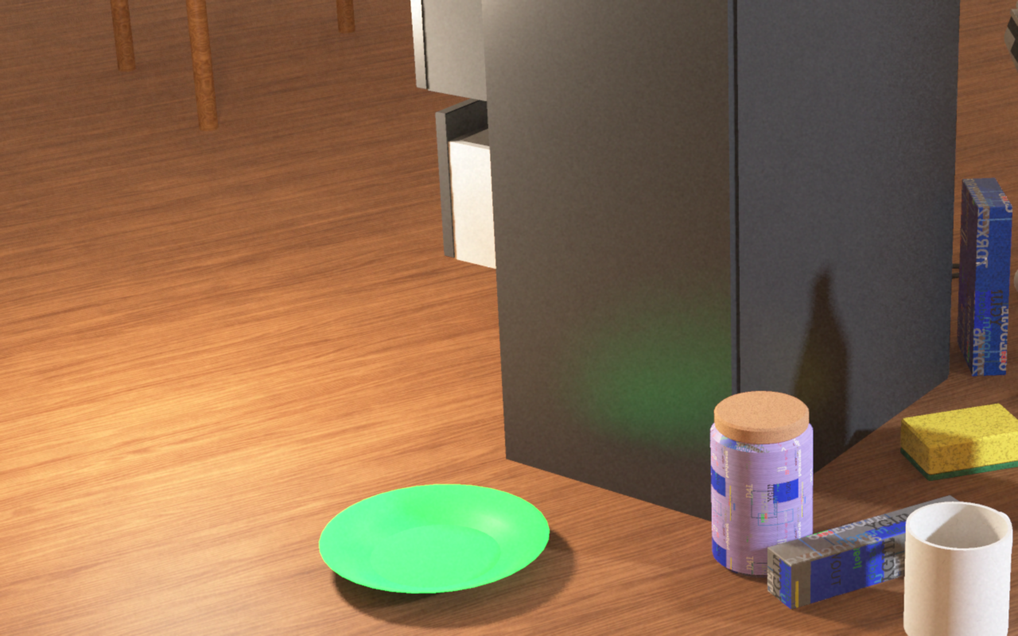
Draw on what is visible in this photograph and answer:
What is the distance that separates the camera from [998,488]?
2061mm

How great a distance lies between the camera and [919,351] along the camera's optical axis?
223.1 centimetres

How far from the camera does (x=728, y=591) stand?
1908 mm

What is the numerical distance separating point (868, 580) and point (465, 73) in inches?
23.44

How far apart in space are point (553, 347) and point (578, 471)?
0.411 ft

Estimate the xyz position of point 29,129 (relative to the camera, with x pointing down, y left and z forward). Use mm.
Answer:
(-277, 703, 3266)

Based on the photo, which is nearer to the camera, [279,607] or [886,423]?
[279,607]

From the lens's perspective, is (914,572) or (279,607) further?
(279,607)

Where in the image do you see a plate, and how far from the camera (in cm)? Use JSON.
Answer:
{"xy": [433, 538], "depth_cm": 201.4}

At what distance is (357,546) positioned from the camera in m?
1.996

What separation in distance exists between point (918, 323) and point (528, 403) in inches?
15.96

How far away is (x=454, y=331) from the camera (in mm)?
2473

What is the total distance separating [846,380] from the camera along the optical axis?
6.956ft

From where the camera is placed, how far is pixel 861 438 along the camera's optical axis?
7.117 ft

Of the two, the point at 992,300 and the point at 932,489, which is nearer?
the point at 932,489

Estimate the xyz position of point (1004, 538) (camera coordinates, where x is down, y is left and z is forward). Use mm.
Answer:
(176, -395, 1776)

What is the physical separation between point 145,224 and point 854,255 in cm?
110.4

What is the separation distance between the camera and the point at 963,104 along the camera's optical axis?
3.162 m
